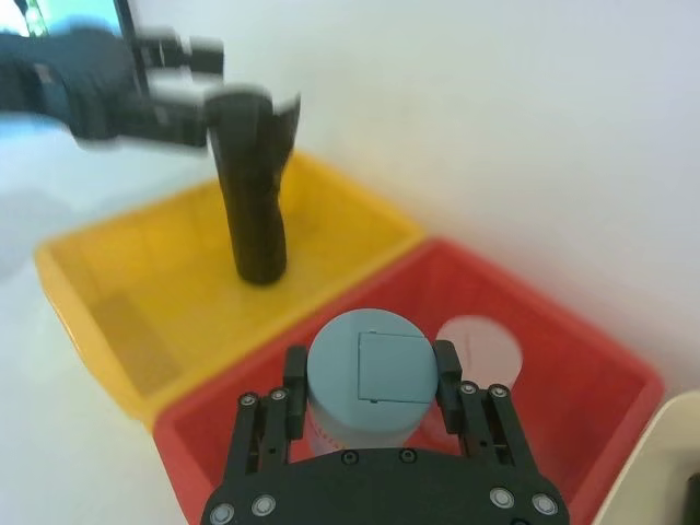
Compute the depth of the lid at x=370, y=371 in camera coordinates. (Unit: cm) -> 15.0
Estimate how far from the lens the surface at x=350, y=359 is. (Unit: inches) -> 6.0
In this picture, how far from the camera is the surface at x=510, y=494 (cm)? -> 10.0
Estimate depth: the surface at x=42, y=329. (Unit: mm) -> 329
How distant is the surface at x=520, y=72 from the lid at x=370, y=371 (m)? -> 0.247
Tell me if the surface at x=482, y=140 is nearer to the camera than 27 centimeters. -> nope
